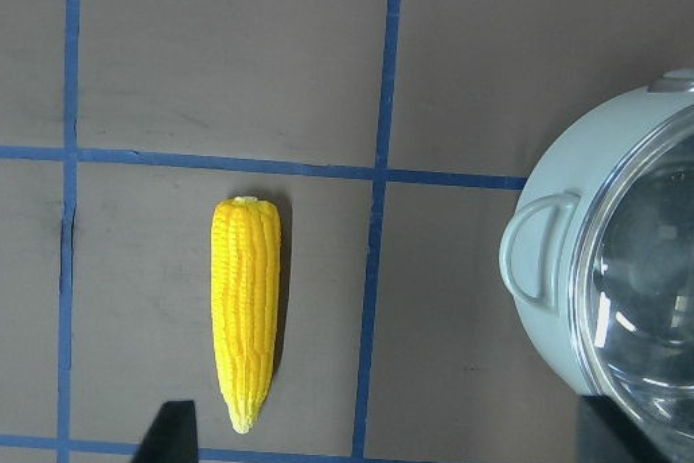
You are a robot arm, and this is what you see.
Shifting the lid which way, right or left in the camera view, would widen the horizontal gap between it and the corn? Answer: Right
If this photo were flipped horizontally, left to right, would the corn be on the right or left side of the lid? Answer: Right
